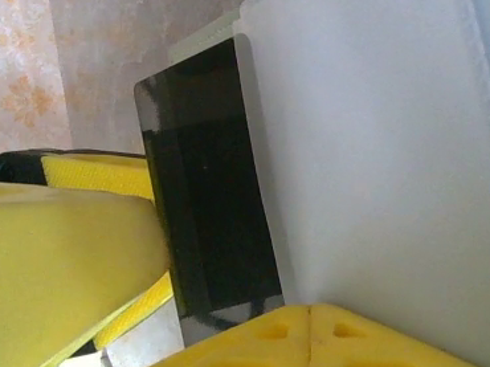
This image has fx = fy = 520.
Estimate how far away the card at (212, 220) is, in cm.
11.4
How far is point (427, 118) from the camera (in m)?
0.07
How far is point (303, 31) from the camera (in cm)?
8.5
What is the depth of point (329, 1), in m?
0.08
